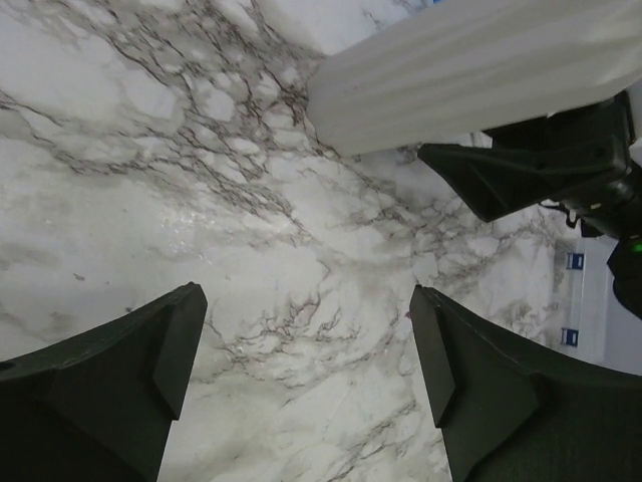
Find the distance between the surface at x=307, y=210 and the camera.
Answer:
12.5 in.
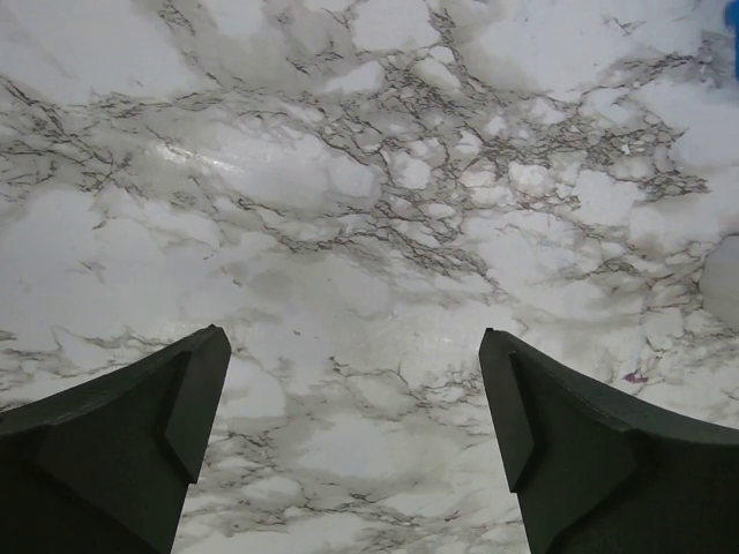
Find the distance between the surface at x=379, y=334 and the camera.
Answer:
13.4 in.
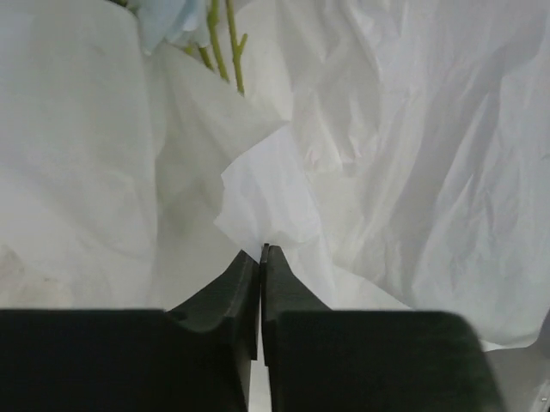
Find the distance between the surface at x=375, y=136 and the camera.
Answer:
11.3 in.
